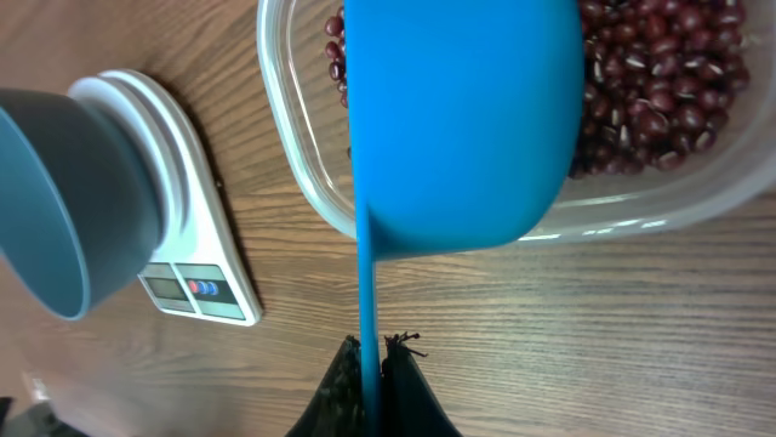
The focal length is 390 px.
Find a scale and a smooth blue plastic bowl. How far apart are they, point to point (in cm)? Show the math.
Scale: at (195, 279), depth ≈ 33.8 cm
Smooth blue plastic bowl: at (79, 219), depth ≈ 22.7 cm
Offset across the image ≈ 5.5 cm
Depth offset = 33.8 − 22.7 = 11.1 cm
Straight-line distance = √(offset across the image² + depth offset²) = √(5.5² + 11.1²) = 12.4 cm
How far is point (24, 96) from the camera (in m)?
0.24
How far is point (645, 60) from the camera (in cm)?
11.4
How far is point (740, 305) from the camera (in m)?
0.16
